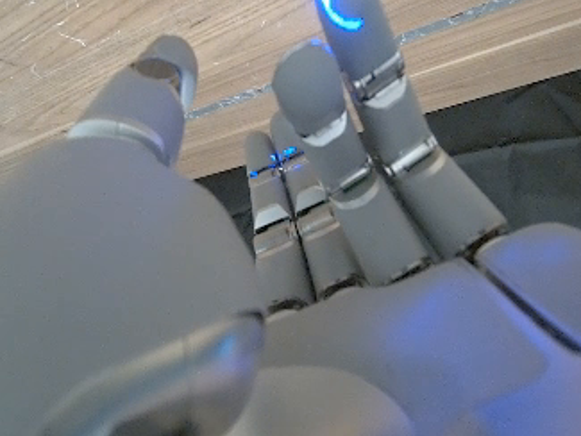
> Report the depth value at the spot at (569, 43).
0.419 metres
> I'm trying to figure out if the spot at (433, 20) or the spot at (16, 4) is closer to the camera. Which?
the spot at (16, 4)
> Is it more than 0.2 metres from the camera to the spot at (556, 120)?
yep
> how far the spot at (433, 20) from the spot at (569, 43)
0.206 metres
